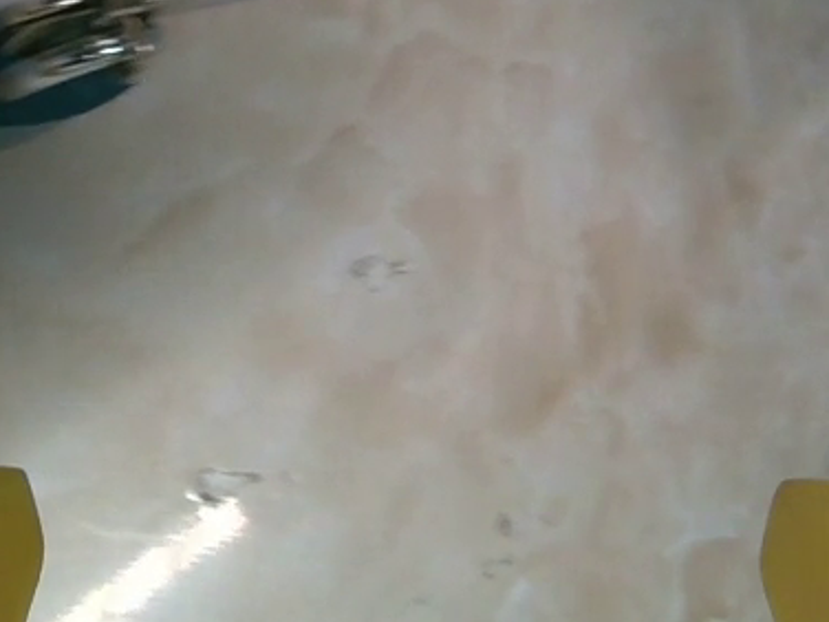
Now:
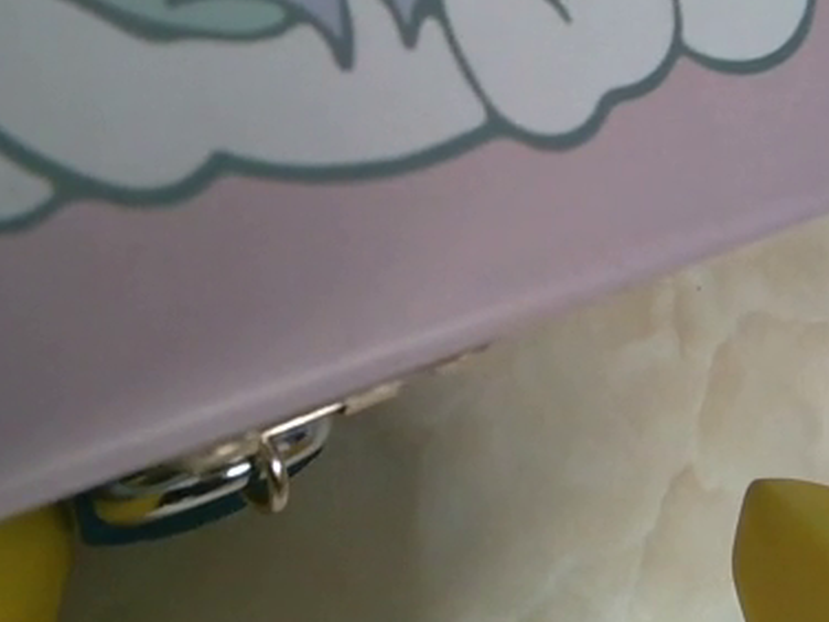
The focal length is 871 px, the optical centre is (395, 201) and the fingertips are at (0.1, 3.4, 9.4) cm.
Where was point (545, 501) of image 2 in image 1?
[233, 113]
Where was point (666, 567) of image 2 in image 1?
[319, 191]
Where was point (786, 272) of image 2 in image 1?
[462, 10]
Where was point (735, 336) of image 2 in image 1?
[411, 42]
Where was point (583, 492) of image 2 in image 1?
[265, 115]
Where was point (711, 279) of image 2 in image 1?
out of view
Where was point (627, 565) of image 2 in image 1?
[286, 179]
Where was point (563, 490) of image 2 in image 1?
[249, 109]
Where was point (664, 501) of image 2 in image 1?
[328, 142]
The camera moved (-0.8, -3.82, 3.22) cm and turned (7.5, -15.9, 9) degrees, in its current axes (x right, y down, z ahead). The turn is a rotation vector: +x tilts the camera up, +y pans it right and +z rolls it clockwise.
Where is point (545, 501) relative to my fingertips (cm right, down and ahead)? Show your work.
Same point in image 1: (233, 113)
Lens distortion: small
With the camera's turn undone = (233, 113) rotated by (-7.5, 15.9, -9) degrees = (474, 235)
Shift in y = 235 - 501 = -266 px
Pixels from centre = 235 - 201 = 34 px
Depth = (focal length · move down - pixels from centre · move ahead) / shift = (871 · (-3.82) - 34 · 3.22) / (-266) = (-3327.22 - 109.48) / (-266) = -3436.7 / (-266) = 12.9 cm
Right of the camera = (x - centre x) · depth / focal length = (545 - 395) · 12.9 / 871 = 2.2 cm
Down from the camera = (y - centre y) · depth / focal length = (501 - 201) · 12.9 / 871 = 4.4 cm
Offset = (right, down, depth) - fingertips = (2.2, 4.4, 12.9) - (0.1, 3.4, 9.4) = (2.1, 1.0, 3.5) cm
Between the fingers? no
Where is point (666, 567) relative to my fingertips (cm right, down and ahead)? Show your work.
Same point in image 1: (319, 191)
Lens distortion: small
With the camera's turn undone = (319, 191) rotated by (-7.5, 15.9, -9) degrees = (571, 299)
Shift in y = 299 - 567 = -268 px
Pixels from centre = 299 - 201 = 98 px
Depth = (focal length · move down - pixels from centre · move ahead) / shift = (871 · (-3.82) - 98 · 3.22) / (-268) = (-3327.22 - 315.56) / (-268) = -3642.78 / (-268) = 13.6 cm
Right of the camera = (x - centre x) · depth / focal length = (666 - 395) · 13.6 / 871 = 4.2 cm
Down from the camera = (y - centre y) · depth / focal length = (567 - 201) · 13.6 / 871 = 5.7 cm
Offset = (right, down, depth) - fingertips = (4.2, 5.7, 13.6) - (0.1, 3.4, 9.4) = (4.1, 2.3, 4.2) cm
Between the fingers? no
